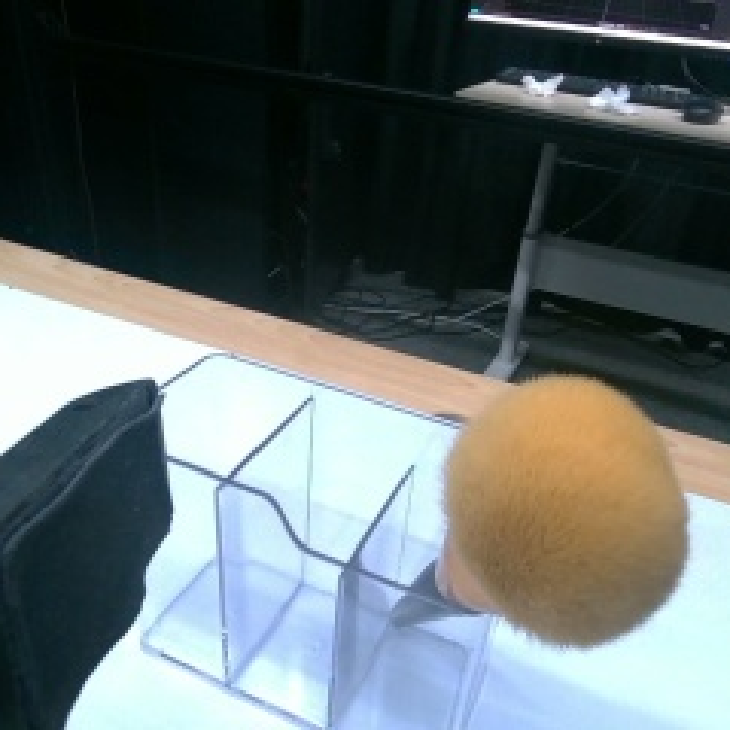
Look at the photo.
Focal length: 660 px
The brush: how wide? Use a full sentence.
The width of the brush is 4.0 cm.
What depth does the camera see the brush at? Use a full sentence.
Measured from the camera, the brush is 9.9 cm away.
